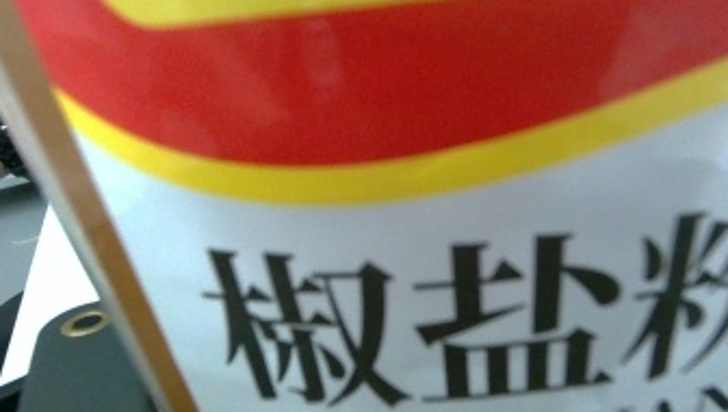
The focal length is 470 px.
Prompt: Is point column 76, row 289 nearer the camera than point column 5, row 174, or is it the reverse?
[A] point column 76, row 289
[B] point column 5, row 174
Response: A

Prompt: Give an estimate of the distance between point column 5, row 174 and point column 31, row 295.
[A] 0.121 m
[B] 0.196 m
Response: B

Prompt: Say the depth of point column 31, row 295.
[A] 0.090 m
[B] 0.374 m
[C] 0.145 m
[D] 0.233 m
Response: D

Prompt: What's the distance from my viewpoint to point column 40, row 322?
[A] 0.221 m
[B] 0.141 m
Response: A

